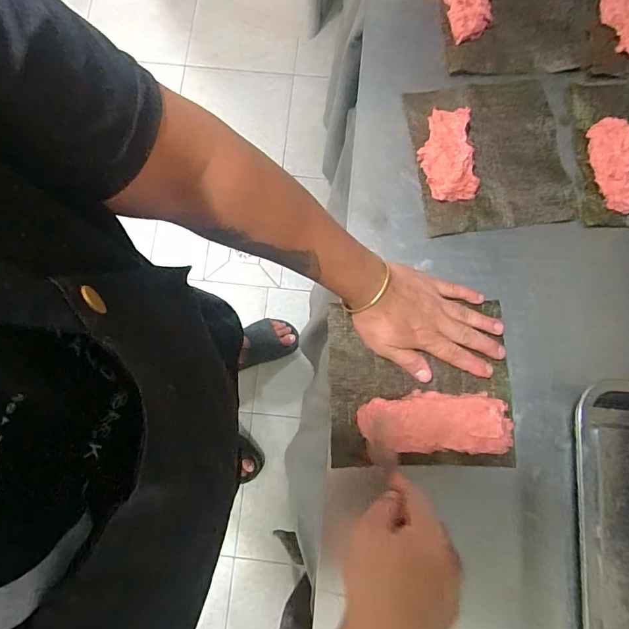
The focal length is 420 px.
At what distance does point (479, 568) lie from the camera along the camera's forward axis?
1.567 feet

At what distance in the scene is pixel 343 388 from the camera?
0.479 metres

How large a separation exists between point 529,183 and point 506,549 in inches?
16.88

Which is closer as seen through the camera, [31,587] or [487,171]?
[31,587]

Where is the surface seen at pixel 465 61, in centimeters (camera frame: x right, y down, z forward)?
(20.1, -33.8, 56.3)

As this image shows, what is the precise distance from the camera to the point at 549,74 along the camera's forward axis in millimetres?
571

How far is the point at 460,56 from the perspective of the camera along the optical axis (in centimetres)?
56.6

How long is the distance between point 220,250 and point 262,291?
18.5 centimetres

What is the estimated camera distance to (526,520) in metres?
0.470

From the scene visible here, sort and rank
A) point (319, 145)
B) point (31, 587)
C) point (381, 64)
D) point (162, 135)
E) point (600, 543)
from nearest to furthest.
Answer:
point (31, 587) < point (162, 135) < point (600, 543) < point (381, 64) < point (319, 145)

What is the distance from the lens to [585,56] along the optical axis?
572 mm

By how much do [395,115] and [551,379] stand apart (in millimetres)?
378

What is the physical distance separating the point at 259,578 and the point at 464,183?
3.729 feet

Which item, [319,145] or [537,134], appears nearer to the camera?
[537,134]

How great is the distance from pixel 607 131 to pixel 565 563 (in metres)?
0.508

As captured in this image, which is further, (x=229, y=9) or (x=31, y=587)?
(x=229, y=9)

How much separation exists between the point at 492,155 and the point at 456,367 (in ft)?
0.916

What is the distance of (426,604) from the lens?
11.95 inches

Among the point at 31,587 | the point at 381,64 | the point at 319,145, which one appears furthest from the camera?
the point at 319,145

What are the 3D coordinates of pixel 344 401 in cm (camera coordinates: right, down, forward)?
(3.3, 9.7, 47.9)

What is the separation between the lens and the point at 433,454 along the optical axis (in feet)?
1.559

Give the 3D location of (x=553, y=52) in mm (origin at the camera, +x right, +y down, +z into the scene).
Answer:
(322, -354, 576)

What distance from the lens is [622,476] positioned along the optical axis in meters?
0.473
